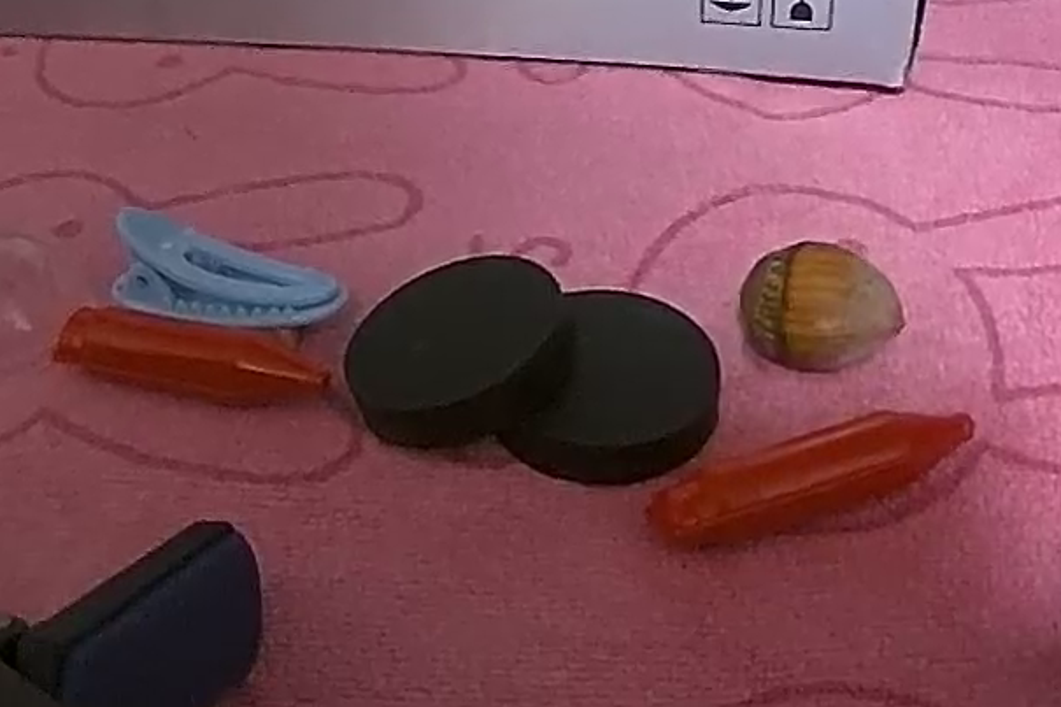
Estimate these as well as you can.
> Edge to edge, how wide is the acorn?
0.9 inches
> How far back from the lens is the acorn?
7.3 inches
> How far is the red crayon from where the picture was taken?
6.5 inches
